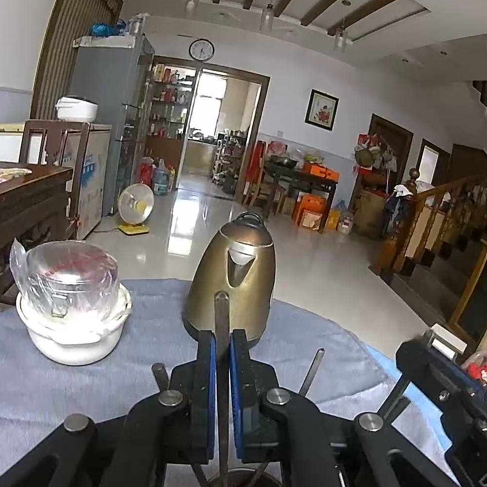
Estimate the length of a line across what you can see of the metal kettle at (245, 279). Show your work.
Real span ≈ 13.6 cm
Edge pixels: (196, 270), (273, 284)
Span in the image = √((273 − 196)² + (284 − 270)²) = 78 px
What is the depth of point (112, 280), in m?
0.407
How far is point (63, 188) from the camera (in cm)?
76.8
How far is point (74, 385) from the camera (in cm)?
37.5
